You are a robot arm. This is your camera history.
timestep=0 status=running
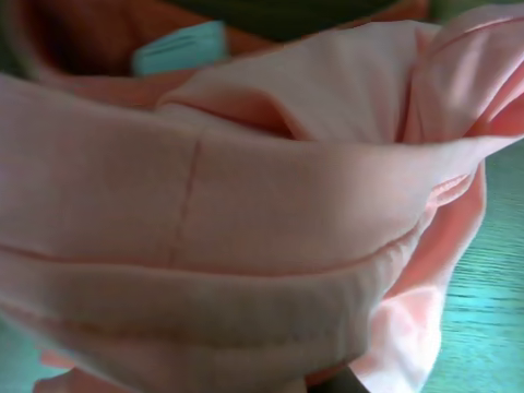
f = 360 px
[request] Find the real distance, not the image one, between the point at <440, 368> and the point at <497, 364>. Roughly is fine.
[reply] About 0.04 m
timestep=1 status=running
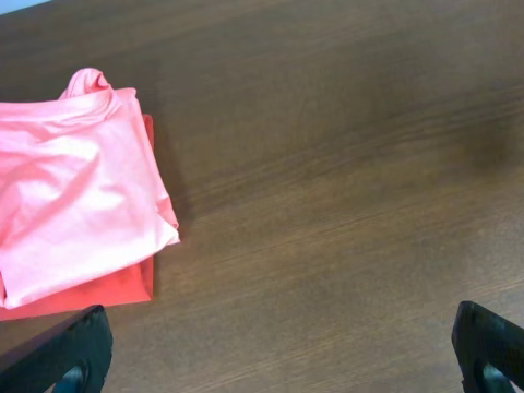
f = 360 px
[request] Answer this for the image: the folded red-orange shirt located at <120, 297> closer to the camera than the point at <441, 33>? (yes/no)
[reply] Yes
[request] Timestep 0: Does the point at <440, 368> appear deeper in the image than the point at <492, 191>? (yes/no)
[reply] Yes
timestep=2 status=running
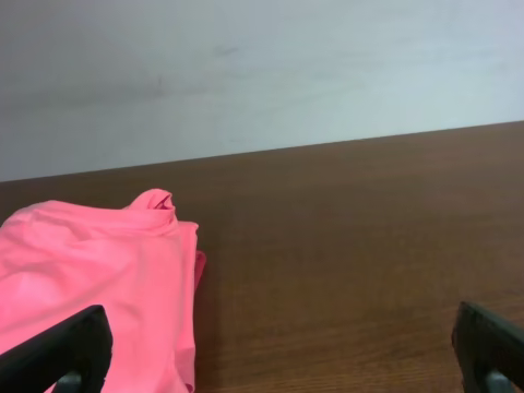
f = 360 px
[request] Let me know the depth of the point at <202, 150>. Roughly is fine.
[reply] About 0.62 m
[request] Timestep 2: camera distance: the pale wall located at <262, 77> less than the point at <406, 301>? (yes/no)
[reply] No
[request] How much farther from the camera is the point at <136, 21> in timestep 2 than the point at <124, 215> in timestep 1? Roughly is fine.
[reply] 0.19 m
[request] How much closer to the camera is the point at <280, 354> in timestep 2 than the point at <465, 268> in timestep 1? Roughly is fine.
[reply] 0.06 m
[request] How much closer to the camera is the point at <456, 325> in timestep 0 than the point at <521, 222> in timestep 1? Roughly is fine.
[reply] 0.10 m
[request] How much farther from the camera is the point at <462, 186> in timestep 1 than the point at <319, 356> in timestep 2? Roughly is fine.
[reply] 0.09 m
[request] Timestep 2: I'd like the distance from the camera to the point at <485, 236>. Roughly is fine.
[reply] About 0.36 m
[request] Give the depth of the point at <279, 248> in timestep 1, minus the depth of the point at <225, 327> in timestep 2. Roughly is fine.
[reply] 0.06 m
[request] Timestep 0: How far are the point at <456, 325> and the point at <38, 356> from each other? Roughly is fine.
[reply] About 0.29 m
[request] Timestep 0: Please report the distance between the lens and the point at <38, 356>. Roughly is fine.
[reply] About 0.26 m
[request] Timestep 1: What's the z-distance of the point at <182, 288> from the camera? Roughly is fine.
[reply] About 0.36 m
